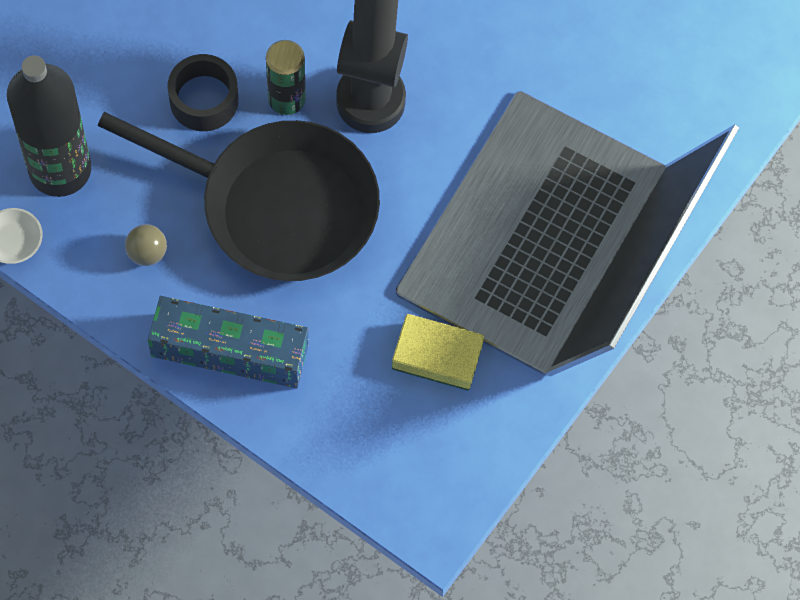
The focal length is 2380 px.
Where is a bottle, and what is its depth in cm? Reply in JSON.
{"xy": [49, 127], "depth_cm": 308.3}
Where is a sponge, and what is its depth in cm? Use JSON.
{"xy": [437, 352], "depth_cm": 318.0}
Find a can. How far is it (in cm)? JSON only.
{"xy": [286, 77], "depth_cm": 322.8}
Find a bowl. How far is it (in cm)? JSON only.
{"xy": [18, 235], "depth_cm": 326.0}
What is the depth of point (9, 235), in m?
3.26
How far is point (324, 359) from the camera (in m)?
3.21
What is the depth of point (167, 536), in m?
3.78
